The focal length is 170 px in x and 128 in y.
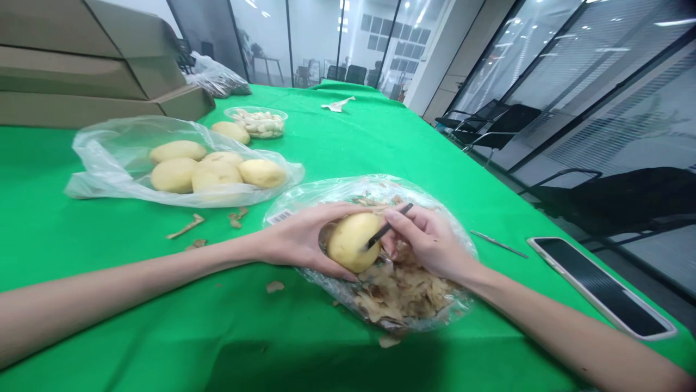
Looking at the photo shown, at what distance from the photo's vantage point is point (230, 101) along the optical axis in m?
0.661

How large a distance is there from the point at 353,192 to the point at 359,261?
0.167 m

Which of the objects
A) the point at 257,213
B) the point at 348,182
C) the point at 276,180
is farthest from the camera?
the point at 348,182

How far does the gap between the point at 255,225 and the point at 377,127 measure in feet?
2.138

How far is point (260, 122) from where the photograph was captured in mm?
415

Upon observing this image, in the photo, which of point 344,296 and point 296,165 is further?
point 296,165

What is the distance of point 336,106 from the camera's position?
32.40 inches

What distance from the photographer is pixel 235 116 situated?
1.366 ft

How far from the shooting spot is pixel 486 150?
2.243m

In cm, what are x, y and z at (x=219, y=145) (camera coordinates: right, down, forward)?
(-24.4, -11.6, 30.7)

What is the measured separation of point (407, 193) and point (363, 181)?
88 mm

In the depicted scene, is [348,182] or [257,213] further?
[348,182]

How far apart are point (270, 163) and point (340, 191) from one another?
125 millimetres

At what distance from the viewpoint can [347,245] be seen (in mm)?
172

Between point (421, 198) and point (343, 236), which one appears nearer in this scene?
point (343, 236)

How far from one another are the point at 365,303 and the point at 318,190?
188 millimetres

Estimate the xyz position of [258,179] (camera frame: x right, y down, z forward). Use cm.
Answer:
(-14.2, -2.9, 25.3)

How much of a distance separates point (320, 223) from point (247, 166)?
7.03 inches

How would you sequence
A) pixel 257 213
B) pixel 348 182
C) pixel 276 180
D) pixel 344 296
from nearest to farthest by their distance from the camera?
1. pixel 344 296
2. pixel 257 213
3. pixel 276 180
4. pixel 348 182

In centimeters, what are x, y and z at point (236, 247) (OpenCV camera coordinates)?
(-10.8, 6.4, 15.6)

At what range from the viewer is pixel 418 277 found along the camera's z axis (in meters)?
0.193

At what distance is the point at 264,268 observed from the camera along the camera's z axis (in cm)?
18.1

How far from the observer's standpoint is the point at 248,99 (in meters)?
0.717
